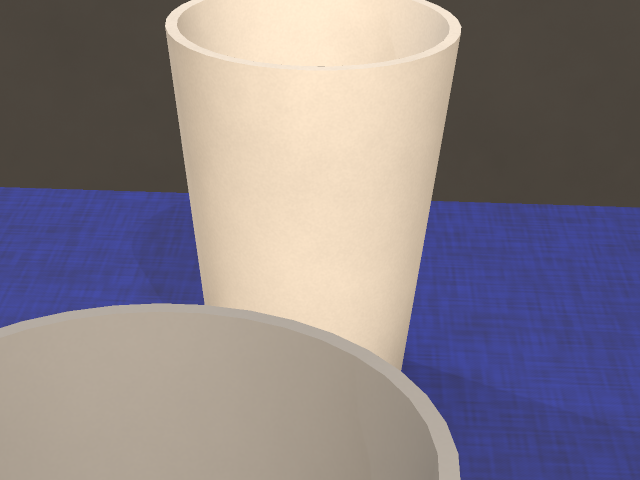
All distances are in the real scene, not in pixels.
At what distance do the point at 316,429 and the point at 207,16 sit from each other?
0.562 feet

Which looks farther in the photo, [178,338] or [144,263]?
[144,263]

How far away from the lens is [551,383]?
0.399 metres

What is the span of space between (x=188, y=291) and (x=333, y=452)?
22.5cm

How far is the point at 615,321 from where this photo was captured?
0.434m

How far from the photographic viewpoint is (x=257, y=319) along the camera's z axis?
0.230 meters

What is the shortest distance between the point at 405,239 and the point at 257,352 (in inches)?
5.08

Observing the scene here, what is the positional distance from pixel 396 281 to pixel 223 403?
0.427ft

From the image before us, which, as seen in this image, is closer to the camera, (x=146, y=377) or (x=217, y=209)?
(x=146, y=377)

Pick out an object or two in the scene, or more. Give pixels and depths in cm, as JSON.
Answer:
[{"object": "cup", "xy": [313, 154], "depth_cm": 32.8}]

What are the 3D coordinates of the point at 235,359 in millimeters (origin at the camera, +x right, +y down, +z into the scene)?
(-15, 21, 233)

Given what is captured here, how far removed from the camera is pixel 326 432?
0.228 meters

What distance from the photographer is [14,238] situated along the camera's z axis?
18.91 inches

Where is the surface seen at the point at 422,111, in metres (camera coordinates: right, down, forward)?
(0.025, -0.032, 0.335)

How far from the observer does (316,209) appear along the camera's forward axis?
1.103 ft

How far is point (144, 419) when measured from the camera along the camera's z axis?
23.8 cm

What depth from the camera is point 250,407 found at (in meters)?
0.235

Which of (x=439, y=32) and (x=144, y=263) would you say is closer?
(x=439, y=32)
